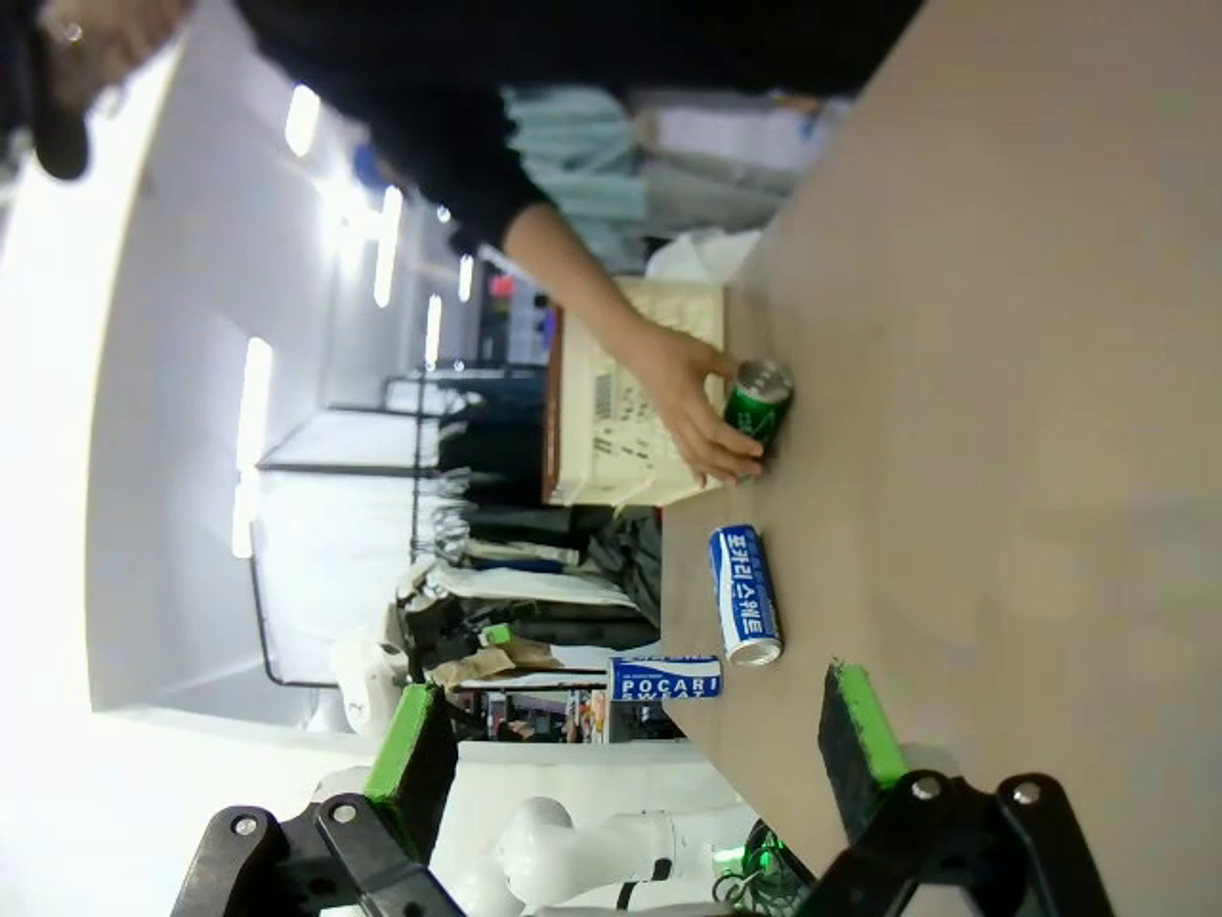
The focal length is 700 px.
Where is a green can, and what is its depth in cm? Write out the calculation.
Pixel: (757, 405)
Opposite edges: (747, 432), (773, 362)
Span in the image = √((773 - 747)² + (432 - 362)²) = 75 px
Real span ≈ 7.0 cm
Depth = focal length · real span / span in the image = 700 · 7.0 / 75 = 65.3 cm
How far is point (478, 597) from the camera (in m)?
1.997
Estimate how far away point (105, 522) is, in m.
1.985
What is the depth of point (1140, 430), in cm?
22.2
